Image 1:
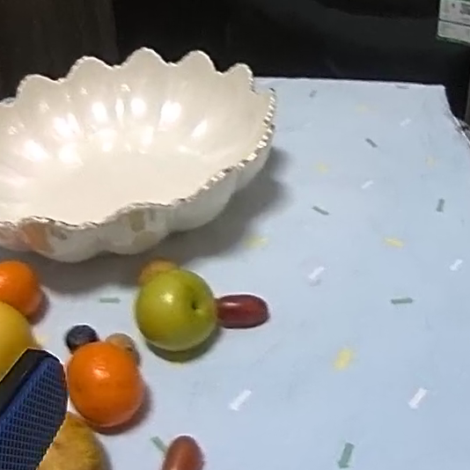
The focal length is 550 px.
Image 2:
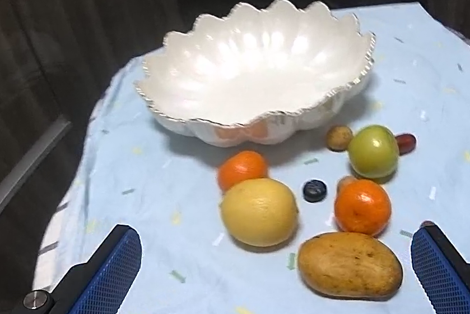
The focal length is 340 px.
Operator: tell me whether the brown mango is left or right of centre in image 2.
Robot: Right.
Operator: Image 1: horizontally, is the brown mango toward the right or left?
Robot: Left.
